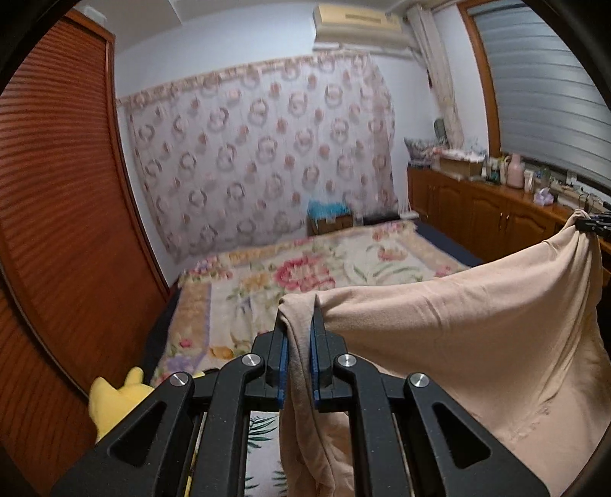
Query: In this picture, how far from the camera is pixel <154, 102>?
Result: 134.2cm from the camera.
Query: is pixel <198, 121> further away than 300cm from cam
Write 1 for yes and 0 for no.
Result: 0
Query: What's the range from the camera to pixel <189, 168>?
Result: 165.7cm.
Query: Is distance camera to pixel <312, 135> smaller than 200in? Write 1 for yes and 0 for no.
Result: 1
